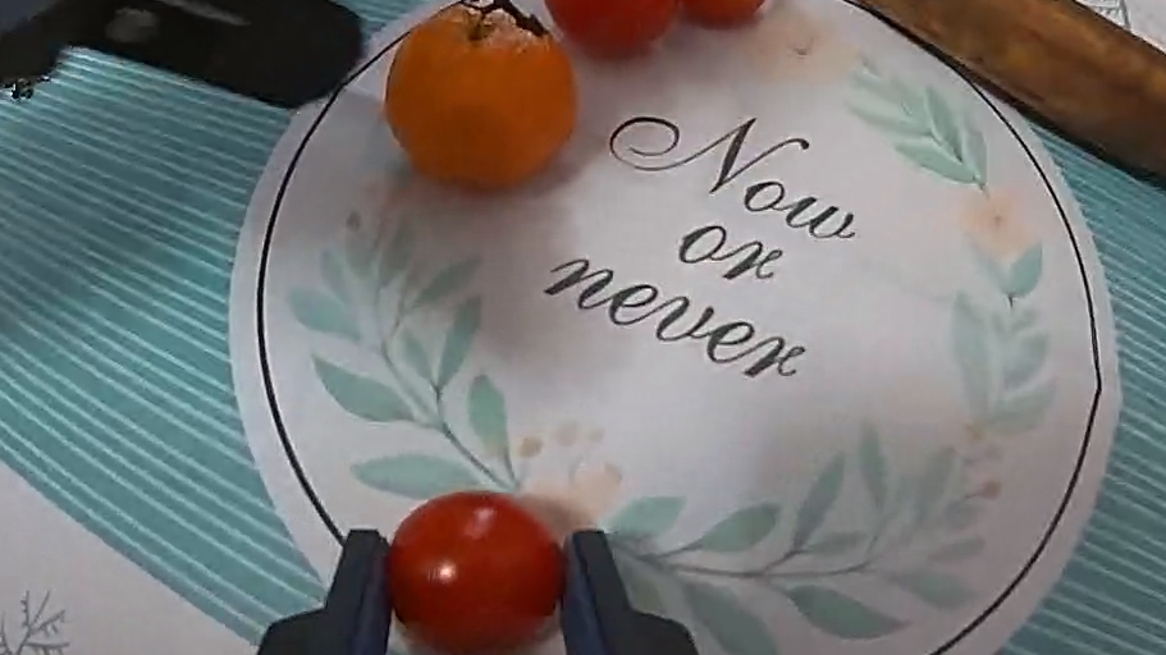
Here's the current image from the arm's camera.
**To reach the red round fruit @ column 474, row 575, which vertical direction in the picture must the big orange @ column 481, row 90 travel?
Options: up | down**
down

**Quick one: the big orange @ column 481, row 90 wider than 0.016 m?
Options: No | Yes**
Yes

